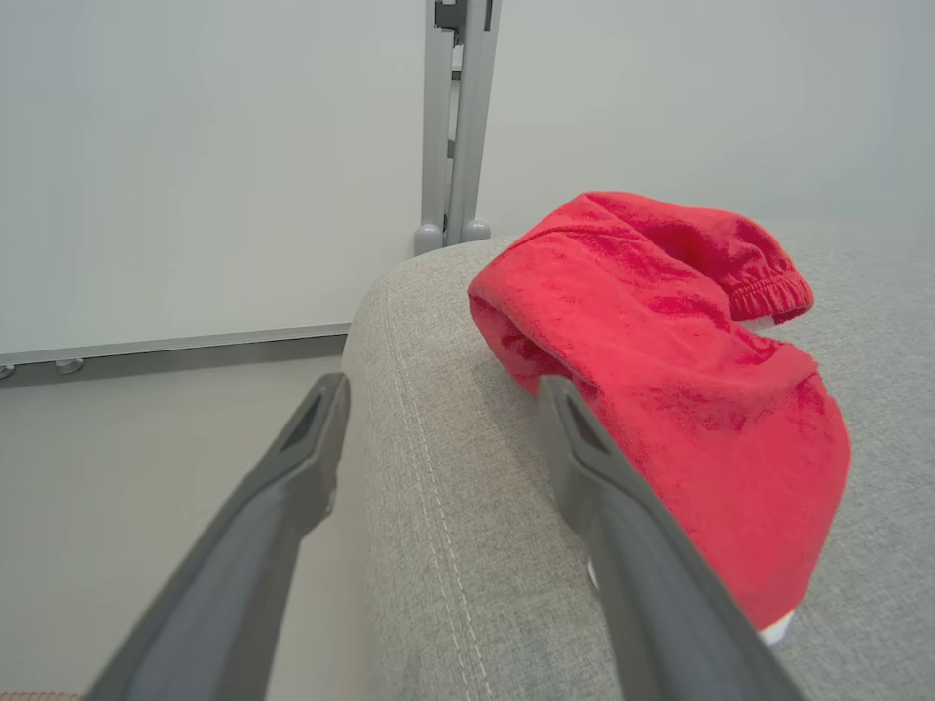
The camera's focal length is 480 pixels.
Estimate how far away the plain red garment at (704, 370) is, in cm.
17.1
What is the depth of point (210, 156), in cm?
54.9
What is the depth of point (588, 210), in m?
0.20
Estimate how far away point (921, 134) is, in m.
0.71
